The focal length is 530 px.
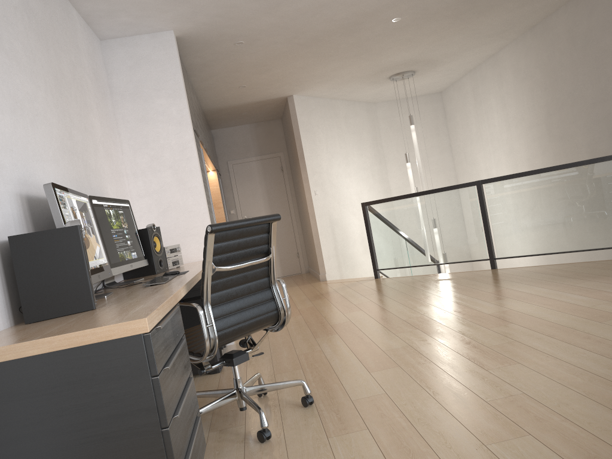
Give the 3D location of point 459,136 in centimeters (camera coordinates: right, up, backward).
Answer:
(261, 158, -900)

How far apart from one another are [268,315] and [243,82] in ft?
14.6

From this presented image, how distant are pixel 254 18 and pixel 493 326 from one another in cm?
314

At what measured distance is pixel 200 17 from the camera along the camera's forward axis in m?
4.31

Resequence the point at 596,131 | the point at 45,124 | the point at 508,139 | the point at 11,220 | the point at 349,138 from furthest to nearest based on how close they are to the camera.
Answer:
the point at 349,138, the point at 508,139, the point at 596,131, the point at 45,124, the point at 11,220

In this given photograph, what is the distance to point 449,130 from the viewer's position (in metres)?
9.40

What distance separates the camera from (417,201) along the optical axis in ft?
21.0

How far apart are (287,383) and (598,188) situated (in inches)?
159

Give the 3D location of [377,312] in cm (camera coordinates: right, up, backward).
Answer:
(63, -74, -470)

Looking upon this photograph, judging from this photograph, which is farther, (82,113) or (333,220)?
(333,220)

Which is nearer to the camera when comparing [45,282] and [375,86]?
[45,282]

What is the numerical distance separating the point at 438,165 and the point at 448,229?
3.51 meters

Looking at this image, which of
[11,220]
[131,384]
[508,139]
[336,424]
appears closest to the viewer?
[131,384]

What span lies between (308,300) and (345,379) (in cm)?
313

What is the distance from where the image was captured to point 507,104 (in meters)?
7.29

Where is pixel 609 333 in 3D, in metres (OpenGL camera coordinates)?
(1.69, -0.58, -2.96)

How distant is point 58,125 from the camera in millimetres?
2915

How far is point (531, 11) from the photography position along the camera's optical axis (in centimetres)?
574

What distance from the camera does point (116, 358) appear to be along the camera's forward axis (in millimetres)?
1495

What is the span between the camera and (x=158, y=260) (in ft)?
12.2

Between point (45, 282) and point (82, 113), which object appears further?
point (82, 113)

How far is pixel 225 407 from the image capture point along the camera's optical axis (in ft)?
9.55

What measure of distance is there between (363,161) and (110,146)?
210 inches
